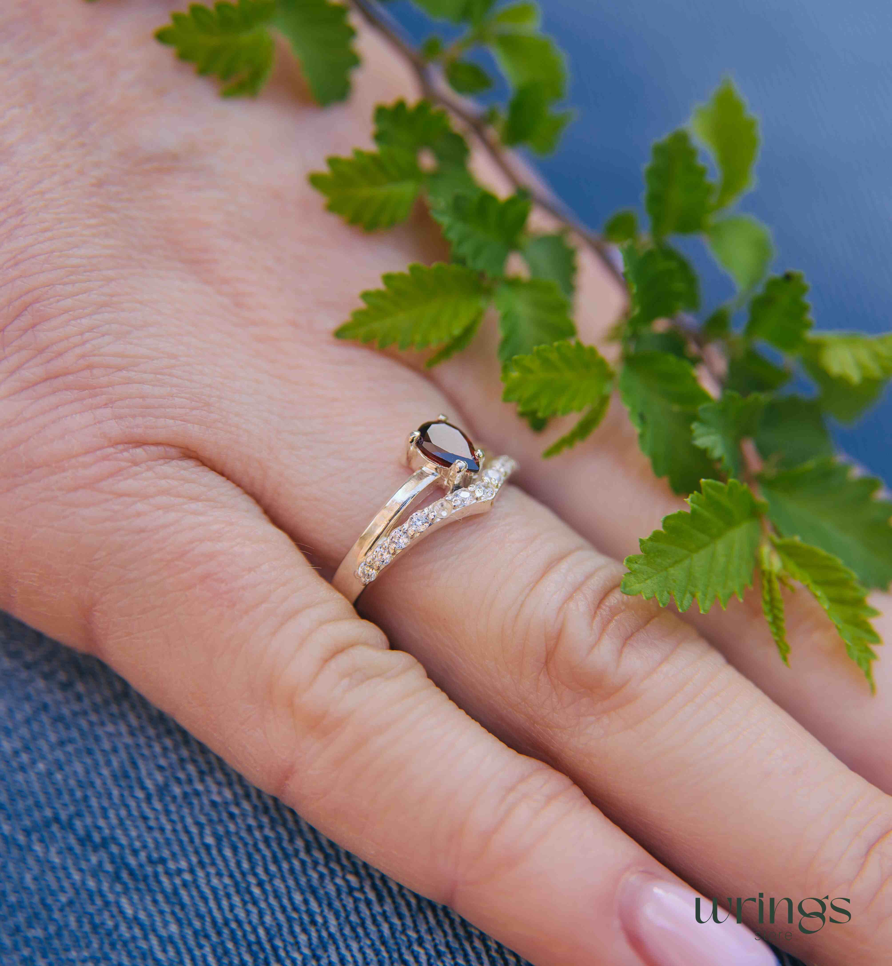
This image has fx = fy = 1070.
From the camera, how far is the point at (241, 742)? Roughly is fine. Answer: 9 cm
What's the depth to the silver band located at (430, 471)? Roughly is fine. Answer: 10 cm
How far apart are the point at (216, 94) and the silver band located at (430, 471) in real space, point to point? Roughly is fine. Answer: 5 cm
